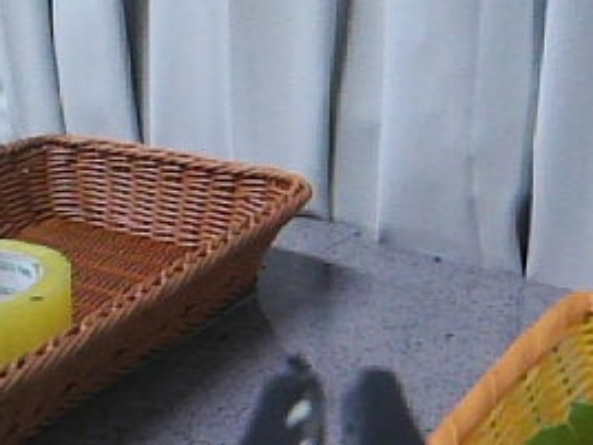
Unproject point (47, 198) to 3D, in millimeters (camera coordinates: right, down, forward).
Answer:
(-181, -18, 794)

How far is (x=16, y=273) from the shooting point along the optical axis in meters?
0.600

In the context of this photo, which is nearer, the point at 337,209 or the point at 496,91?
the point at 496,91

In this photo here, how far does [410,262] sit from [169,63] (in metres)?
0.257

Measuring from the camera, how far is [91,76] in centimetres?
90.6

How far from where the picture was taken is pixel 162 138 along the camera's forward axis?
89.4cm

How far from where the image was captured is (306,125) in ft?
2.678

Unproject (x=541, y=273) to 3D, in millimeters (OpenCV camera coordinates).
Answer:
(167, 35, 739)

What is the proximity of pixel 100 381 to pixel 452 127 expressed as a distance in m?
0.296

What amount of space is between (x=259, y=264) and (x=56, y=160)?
202 mm

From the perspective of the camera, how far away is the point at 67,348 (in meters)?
0.507

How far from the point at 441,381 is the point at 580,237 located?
6.59 inches

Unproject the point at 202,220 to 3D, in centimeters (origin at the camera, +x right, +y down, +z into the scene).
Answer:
(-6.4, -0.2, 74.1)

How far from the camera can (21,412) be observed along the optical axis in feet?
1.676

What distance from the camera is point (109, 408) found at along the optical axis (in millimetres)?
574

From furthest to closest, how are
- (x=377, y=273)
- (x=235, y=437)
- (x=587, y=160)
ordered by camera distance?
(x=377, y=273) → (x=587, y=160) → (x=235, y=437)

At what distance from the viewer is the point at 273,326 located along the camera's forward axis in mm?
668

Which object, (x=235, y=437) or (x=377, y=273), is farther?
(x=377, y=273)

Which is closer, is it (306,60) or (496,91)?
(496,91)

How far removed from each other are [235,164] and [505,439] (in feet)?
1.065

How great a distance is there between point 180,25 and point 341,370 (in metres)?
0.346

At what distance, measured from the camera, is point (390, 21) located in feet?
2.390

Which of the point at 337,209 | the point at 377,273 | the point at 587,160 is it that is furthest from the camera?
the point at 337,209
